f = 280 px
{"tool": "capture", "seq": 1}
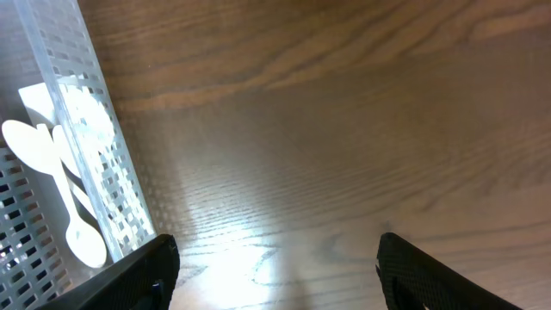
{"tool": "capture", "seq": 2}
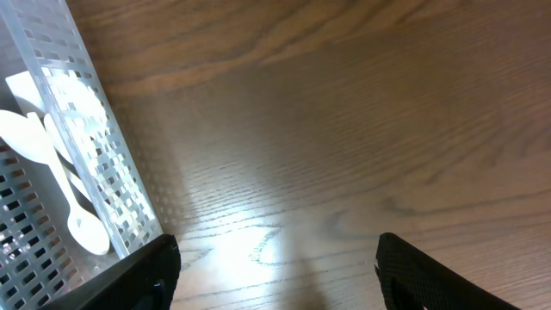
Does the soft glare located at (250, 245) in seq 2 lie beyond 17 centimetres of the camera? yes
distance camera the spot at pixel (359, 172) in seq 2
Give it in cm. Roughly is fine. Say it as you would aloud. thirty-two centimetres
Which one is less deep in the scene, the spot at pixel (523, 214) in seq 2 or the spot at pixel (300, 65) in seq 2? the spot at pixel (300, 65) in seq 2
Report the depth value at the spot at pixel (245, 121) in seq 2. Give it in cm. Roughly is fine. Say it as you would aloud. thirty centimetres
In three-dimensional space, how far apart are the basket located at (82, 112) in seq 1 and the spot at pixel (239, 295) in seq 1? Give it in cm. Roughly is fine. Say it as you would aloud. twenty-six centimetres
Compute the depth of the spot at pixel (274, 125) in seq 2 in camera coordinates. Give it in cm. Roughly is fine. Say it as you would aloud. thirty centimetres
